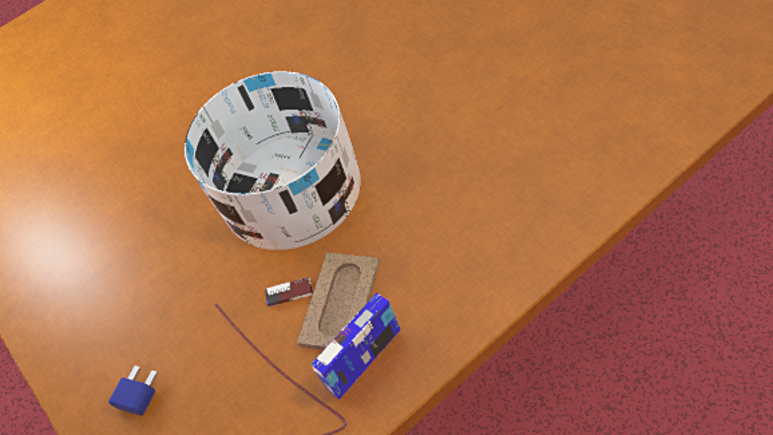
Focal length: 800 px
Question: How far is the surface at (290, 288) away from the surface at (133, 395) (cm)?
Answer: 20 centimetres

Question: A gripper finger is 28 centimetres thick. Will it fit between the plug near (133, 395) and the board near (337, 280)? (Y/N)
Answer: N

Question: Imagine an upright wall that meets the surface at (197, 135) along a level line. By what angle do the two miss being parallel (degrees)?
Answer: 0 deg

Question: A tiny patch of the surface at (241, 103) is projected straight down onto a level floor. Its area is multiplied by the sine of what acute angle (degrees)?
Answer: 1 deg

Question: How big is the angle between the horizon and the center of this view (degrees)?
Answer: 53 deg

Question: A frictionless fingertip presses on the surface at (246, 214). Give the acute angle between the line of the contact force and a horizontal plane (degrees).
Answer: 1 deg

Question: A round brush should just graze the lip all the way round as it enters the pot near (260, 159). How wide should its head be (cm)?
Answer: 18 centimetres

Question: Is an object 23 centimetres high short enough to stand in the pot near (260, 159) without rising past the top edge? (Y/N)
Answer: N

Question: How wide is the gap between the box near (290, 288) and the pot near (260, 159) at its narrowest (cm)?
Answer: 5 centimetres

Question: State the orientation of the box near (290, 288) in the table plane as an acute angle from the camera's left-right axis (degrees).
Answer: 11 deg

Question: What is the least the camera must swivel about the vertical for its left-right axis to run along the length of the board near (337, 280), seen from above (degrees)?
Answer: 76 deg

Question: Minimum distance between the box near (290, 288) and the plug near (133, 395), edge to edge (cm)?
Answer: 13 centimetres

